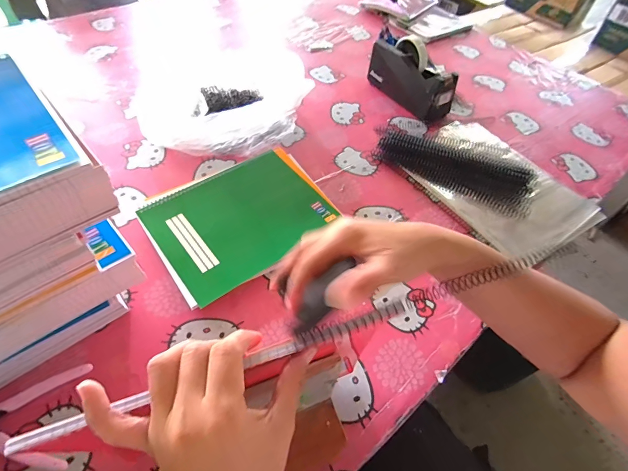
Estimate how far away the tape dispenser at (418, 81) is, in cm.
76.3
